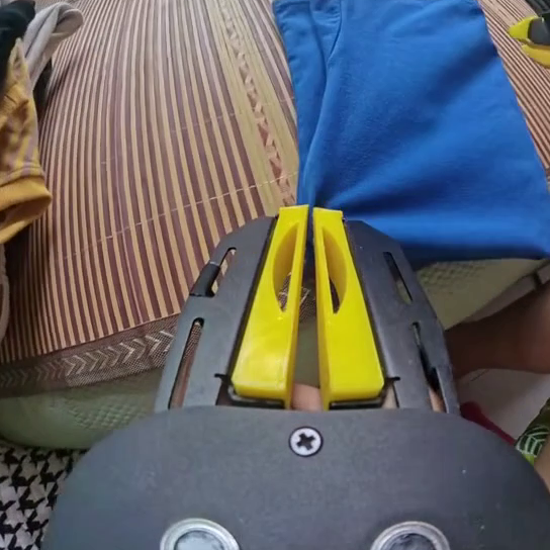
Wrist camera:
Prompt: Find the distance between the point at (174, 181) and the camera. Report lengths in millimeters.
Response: roughly 240 mm

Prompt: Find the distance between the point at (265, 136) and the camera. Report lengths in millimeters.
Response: roughly 242 mm

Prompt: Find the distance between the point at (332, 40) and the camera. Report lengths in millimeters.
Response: roughly 229 mm

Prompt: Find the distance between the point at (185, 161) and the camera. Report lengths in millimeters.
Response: roughly 242 mm

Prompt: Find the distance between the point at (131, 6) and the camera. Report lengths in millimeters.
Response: roughly 300 mm

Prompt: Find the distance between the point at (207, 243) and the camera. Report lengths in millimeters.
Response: roughly 232 mm

